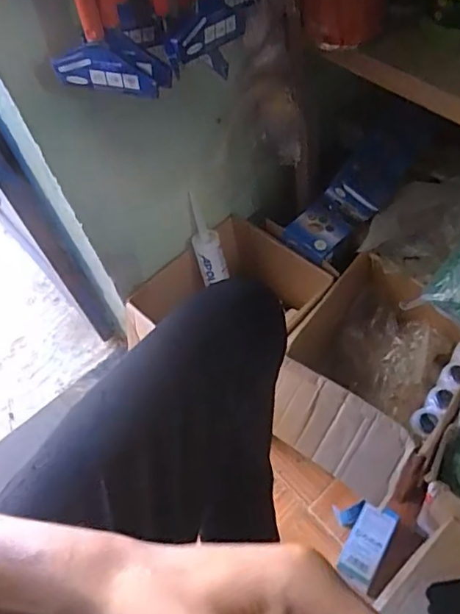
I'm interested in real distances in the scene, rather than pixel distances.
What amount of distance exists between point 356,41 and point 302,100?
0.738 feet

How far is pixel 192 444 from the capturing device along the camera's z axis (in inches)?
24.99

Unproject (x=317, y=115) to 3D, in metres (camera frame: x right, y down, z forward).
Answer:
(0.159, -0.350, 0.943)

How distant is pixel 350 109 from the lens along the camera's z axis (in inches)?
36.30

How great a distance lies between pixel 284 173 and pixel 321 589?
0.927m

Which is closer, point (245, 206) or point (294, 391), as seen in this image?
point (294, 391)

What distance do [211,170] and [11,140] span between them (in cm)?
31.0

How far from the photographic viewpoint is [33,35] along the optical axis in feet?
2.256

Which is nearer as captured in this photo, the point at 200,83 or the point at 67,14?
the point at 67,14

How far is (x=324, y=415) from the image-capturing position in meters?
0.822

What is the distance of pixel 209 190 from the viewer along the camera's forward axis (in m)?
0.932

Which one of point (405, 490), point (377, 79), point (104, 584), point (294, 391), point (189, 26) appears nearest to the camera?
point (104, 584)

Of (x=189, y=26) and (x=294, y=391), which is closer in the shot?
(x=189, y=26)

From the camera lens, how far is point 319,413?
826 millimetres

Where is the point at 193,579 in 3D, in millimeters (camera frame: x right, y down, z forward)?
(-14, 107, 229)

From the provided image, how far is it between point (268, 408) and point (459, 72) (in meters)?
0.490

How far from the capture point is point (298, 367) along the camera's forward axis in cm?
84.1

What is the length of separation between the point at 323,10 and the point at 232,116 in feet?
0.718

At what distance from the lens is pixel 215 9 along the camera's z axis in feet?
1.817

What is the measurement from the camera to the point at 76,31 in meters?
0.662

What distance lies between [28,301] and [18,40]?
2.548 ft

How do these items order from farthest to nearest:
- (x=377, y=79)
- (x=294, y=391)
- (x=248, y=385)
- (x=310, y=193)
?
(x=310, y=193) → (x=294, y=391) → (x=377, y=79) → (x=248, y=385)

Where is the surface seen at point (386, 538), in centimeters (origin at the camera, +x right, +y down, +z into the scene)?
(23.6, 34.3, 83.3)
